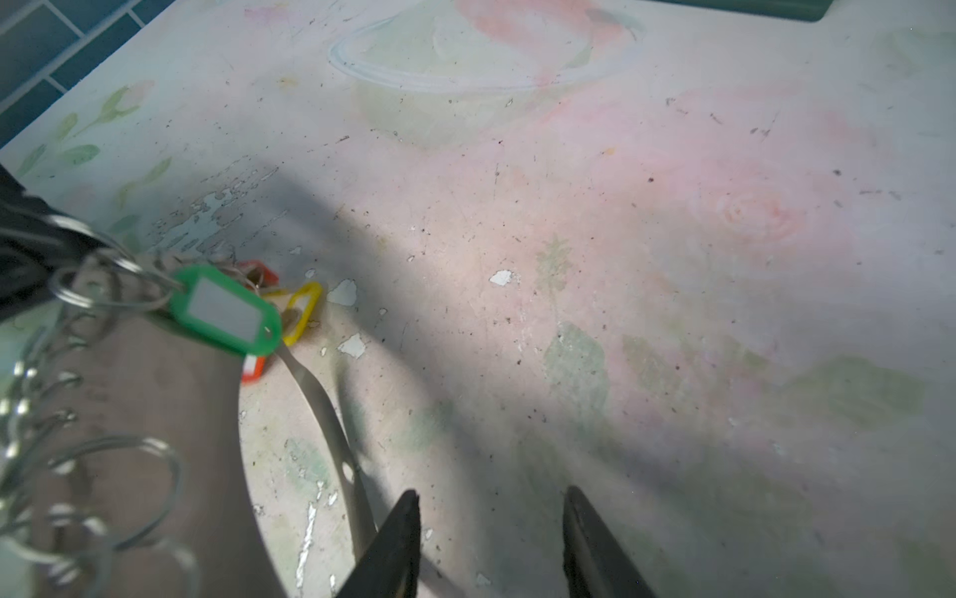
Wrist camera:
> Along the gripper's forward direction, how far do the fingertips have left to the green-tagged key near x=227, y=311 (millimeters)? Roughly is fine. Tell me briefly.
39 mm.
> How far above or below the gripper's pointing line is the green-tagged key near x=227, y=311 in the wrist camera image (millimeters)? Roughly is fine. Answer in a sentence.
It's 38 mm up.
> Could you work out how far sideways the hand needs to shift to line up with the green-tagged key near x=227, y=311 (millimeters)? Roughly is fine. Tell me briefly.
Something like 84 mm to the left.
